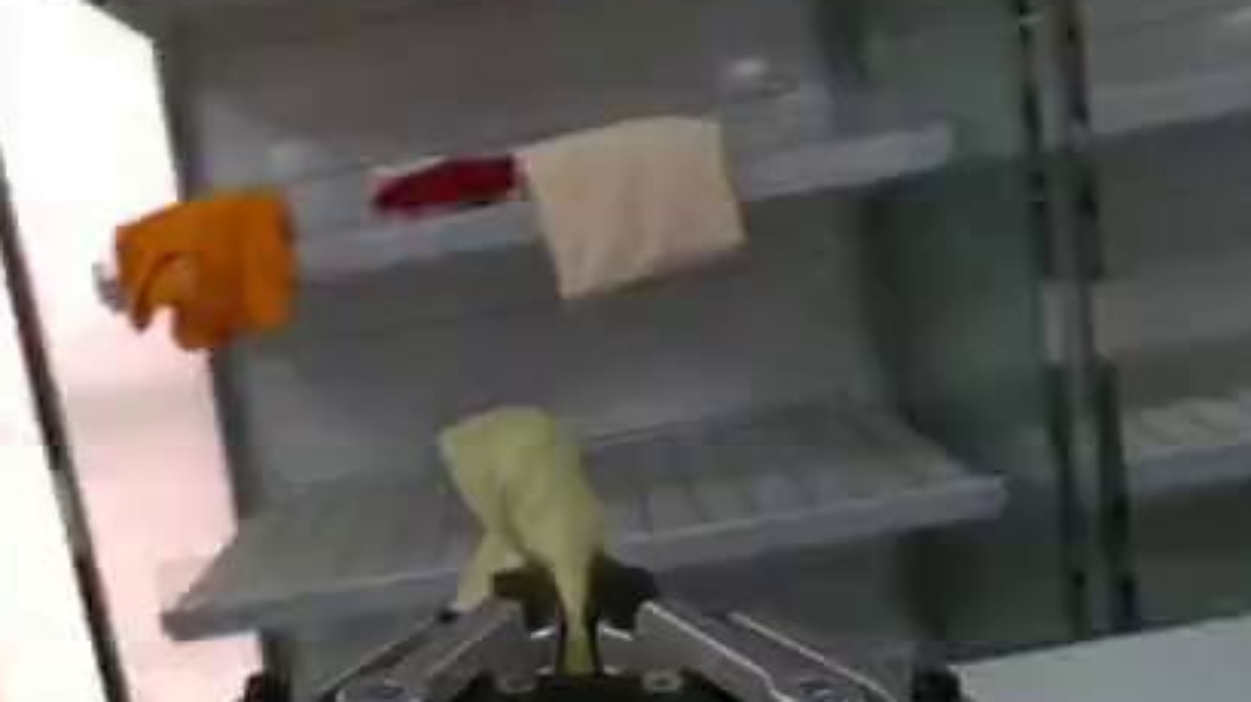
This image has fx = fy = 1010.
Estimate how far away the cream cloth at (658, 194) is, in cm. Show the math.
True size ≈ 19.1 cm
Opposite edges: (541, 224), (727, 177)
Size in pixels = sqrt((727 - 541)^2 + (224 - 177)^2) = 192 px
Depth = focal length * true size / size in pixels = 1010 * 19.1 / 192 = 100.5 cm
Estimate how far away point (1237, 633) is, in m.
0.560
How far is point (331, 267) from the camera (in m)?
1.049
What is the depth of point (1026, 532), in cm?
100.3
